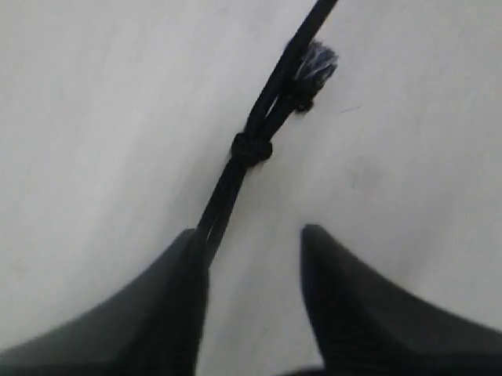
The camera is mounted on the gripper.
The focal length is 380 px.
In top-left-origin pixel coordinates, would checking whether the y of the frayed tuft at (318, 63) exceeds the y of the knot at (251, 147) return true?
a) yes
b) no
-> b) no
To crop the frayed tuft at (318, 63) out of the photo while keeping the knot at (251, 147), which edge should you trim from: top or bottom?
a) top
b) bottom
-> a) top
